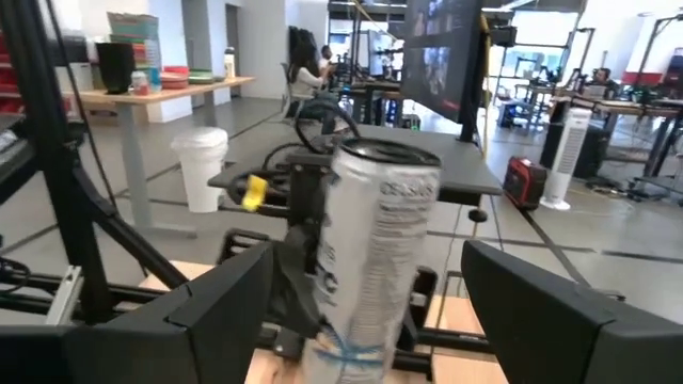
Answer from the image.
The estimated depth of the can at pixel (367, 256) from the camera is 7.1 inches.
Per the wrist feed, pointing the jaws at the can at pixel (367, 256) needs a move down.
